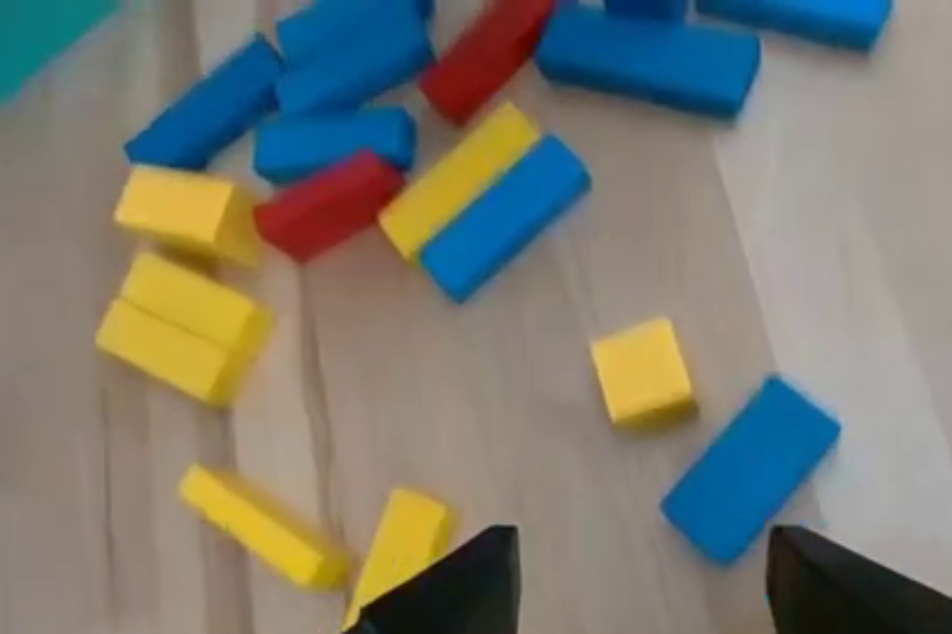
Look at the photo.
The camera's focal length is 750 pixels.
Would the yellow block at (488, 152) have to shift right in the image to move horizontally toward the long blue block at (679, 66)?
Yes.
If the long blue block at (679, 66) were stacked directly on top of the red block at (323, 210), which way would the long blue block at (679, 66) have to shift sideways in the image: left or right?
Left.
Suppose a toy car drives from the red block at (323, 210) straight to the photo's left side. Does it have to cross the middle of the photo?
No.
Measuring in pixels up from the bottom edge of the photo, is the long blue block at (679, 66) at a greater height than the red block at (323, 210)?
Yes.
